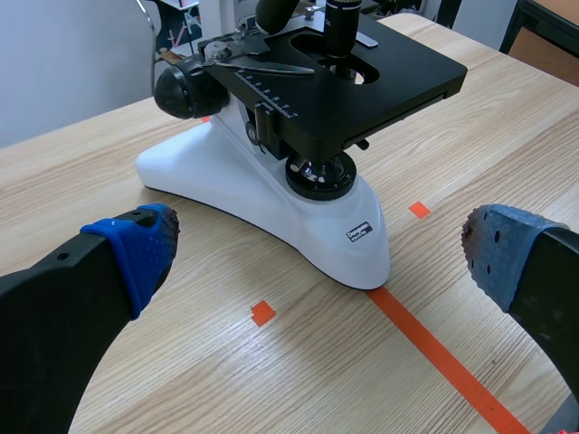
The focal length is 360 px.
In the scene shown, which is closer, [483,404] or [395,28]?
[483,404]

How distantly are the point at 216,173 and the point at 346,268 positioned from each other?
0.522 ft

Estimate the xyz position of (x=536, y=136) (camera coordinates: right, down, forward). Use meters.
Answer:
(0.343, -0.122, 0.495)

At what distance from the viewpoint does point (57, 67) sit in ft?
3.90

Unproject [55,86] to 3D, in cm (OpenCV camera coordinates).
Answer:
(-81.6, -47.3, 121.2)

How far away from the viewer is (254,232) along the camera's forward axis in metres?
0.38

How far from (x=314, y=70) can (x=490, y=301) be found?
10.52 inches

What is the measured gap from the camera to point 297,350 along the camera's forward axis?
304 millimetres

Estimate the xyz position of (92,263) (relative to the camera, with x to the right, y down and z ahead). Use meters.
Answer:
(-0.044, 0.009, 0.079)

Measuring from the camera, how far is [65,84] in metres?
1.23

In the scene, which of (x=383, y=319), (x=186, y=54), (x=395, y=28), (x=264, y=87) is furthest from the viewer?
(x=186, y=54)

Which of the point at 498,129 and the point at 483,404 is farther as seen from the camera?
the point at 498,129

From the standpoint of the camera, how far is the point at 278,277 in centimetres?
34.9

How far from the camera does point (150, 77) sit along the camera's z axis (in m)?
1.40

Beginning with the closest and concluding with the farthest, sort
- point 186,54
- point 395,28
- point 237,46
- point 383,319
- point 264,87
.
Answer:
point 264,87 < point 237,46 < point 383,319 < point 395,28 < point 186,54

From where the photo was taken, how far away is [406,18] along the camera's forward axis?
0.72 metres

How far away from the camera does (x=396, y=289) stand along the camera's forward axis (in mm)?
342

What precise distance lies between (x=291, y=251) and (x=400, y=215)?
0.433 ft

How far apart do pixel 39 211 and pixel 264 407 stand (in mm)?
326

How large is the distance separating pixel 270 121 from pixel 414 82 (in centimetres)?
9.9

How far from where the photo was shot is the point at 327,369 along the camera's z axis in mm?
295

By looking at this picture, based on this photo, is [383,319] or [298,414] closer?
[298,414]

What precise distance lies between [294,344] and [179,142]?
240 mm
